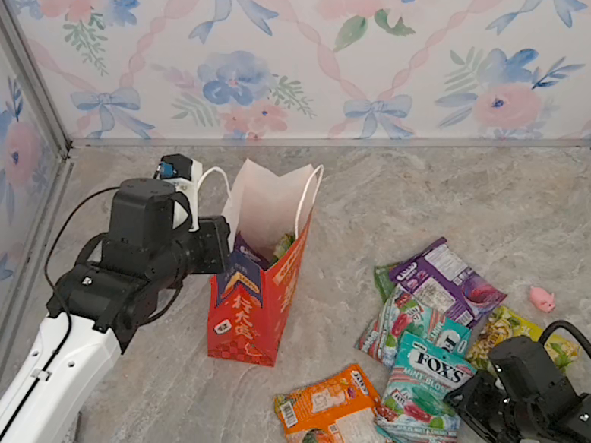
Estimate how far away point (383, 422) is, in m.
0.831
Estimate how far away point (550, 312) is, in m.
0.969
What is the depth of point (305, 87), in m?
1.156
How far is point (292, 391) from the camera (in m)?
0.875
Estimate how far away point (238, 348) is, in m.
0.903
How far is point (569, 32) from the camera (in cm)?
106.3
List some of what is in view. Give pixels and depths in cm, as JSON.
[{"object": "purple Fox's berries packet", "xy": [246, 267], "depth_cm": 75.1}, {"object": "red paper gift bag", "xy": [266, 215], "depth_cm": 91.0}, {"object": "yellow nut snack packet", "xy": [500, 324], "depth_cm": 93.7}, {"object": "orange snack packet", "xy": [339, 417], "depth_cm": 84.2}, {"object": "pink small toy", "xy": [542, 299], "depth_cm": 96.9}]
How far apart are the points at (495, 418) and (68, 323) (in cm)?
54.4
